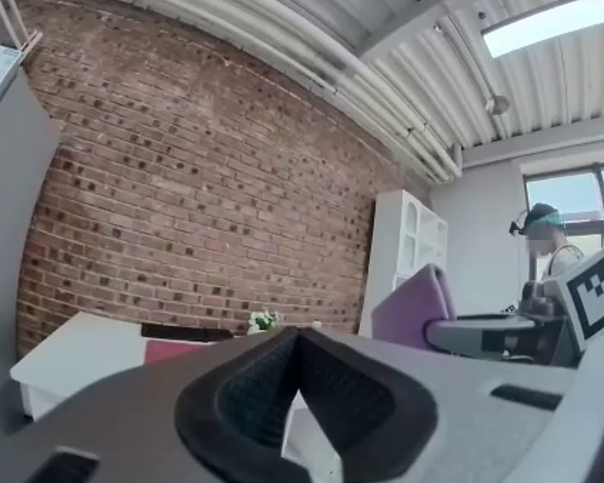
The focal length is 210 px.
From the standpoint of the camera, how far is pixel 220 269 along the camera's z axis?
1.11 meters

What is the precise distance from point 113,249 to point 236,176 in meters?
0.74

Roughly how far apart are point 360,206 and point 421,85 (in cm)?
126.2

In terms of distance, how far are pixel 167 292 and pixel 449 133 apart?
3.04 meters

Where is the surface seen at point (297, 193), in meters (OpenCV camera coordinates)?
(-0.028, -0.317, 1.398)

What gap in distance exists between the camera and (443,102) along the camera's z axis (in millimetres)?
1639

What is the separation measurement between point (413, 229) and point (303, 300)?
1069 mm

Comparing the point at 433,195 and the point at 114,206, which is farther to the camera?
the point at 433,195

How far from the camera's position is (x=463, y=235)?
220.8cm

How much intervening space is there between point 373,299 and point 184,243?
4.485 feet

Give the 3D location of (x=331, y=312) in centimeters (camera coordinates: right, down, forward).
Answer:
(22.3, 52.8, 156.8)

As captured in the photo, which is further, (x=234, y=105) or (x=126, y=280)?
(x=234, y=105)

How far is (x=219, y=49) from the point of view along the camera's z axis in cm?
104.1

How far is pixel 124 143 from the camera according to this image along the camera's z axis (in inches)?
31.66

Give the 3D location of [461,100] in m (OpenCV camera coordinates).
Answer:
(1.571, -1.332, 1.563)

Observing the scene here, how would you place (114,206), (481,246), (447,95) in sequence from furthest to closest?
(481,246), (447,95), (114,206)

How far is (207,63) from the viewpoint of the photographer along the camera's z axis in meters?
1.01

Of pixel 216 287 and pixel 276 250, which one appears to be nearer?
pixel 216 287

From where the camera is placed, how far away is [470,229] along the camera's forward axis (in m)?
2.16

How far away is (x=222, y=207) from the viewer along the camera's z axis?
3.649 ft

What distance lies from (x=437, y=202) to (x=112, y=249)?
3196mm

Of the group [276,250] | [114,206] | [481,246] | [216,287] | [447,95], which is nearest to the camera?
[114,206]

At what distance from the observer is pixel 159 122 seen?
89.2cm
